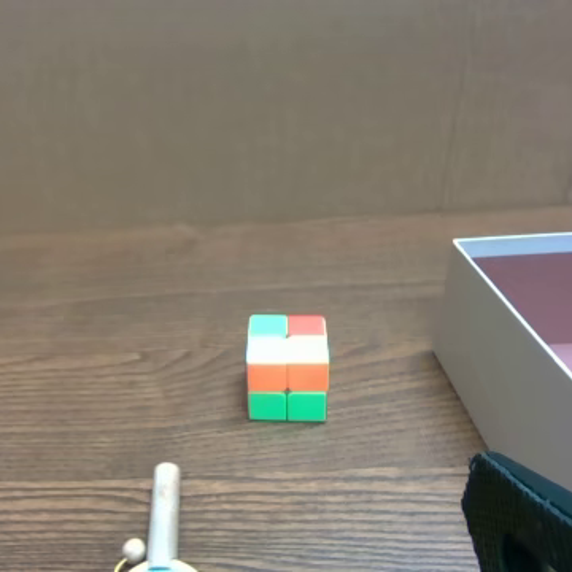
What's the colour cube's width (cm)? 4.8 cm
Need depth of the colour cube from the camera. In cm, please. 32.2 cm
